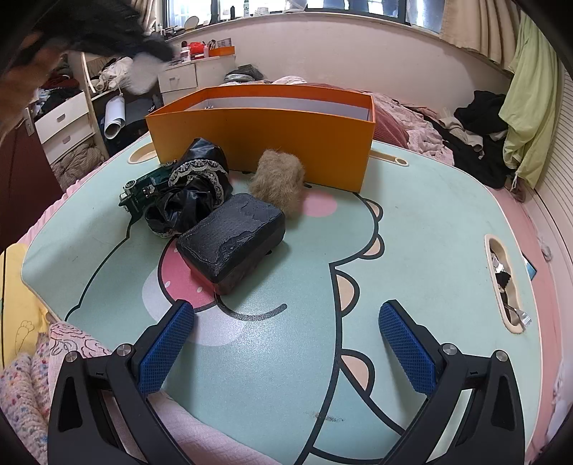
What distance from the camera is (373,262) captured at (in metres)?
0.134

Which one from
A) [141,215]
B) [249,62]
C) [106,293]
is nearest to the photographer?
[106,293]

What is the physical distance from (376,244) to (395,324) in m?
0.069

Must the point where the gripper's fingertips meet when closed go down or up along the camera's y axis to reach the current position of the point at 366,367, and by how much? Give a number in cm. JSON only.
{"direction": "down", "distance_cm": 2.6}

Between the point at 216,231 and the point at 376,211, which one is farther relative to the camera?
the point at 376,211

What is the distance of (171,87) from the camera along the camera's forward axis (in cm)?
95.2

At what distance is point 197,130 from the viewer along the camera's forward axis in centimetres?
17.3

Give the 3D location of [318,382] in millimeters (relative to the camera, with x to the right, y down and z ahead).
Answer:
(15, 65, 84)

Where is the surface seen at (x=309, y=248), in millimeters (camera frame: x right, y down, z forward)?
(15, 5, 137)

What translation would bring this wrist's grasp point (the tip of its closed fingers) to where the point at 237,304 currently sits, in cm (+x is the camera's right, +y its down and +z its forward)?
(-2.6, -0.3, -2.0)

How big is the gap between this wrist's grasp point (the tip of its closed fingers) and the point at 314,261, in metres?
0.029

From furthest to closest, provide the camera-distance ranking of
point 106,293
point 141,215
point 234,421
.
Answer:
point 141,215, point 106,293, point 234,421

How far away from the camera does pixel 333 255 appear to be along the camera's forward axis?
135mm

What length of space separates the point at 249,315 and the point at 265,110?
0.461 feet

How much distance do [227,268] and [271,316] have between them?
1.27 inches

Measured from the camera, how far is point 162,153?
20.8 centimetres

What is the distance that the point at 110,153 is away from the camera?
1096mm

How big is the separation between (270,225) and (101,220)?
16.9 centimetres

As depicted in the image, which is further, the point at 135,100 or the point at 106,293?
the point at 135,100

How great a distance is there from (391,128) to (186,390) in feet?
1.292

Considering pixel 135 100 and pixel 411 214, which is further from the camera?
pixel 135 100

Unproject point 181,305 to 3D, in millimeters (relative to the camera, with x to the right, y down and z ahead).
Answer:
(-49, 31, 93)

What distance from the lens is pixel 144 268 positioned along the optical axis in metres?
0.124

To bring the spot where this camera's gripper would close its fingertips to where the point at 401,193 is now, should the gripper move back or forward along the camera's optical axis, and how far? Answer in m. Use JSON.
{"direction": "forward", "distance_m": 0.062}

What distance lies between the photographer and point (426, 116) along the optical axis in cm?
86.1

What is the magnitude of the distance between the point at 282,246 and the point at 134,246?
11.0 cm

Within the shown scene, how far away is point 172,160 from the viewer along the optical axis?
0.700 feet
